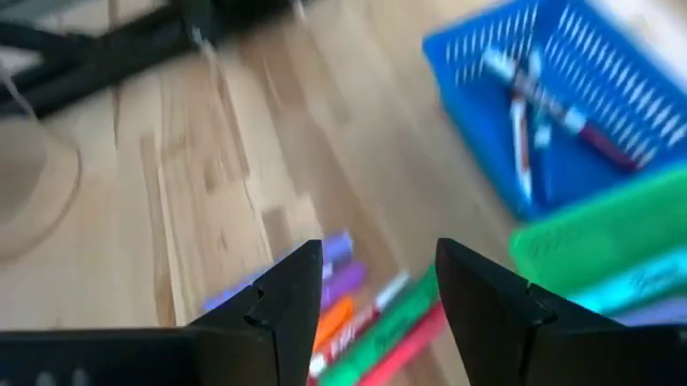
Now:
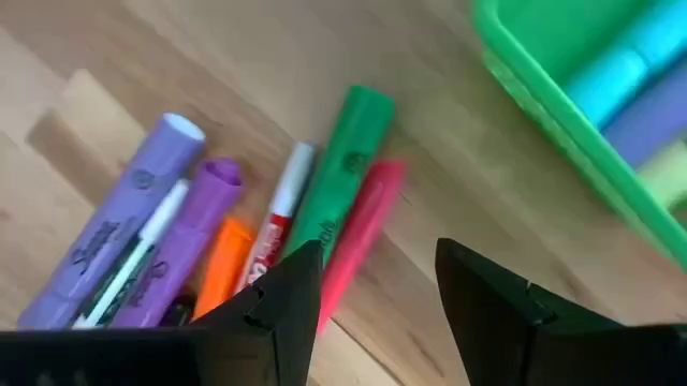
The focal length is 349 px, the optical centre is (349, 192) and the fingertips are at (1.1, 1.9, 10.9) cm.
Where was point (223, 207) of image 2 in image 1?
[348, 287]
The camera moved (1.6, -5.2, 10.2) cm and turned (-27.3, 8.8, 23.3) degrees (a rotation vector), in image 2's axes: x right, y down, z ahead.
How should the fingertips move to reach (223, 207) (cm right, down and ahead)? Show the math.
Same point in image 1: (348, 287)
Lens distortion: small
Without the rotation = (348, 287) rotated by (27.3, -8.8, -23.3) degrees = (299, 125)
Disparity in y = 125 - 207 = -82 px
Pixels from centre = 125 - 192 = -67 px
Depth = (focal length × move down - pixels from centre × move ahead) / disparity = (349 × (-5.2) - (-67) × 10.2) / (-82) = (-1814.8 - (-683.4)) / (-82) = -1131.4 / (-82) = 13.8 cm
Right of the camera = (x - centre x) × depth / focal length = (223 - 349) × 13.8 / 349 = -5.0 cm
Down from the camera = (y - centre y) × depth / focal length = (207 - 192) × 13.8 / 349 = 0.6 cm
From the fingertips = (right, down, depth) - fingertips = (-5.0, 0.6, 13.8) - (1.1, 1.9, 10.9) = (-6.1, -1.3, 2.9) cm
Between the fingers? no
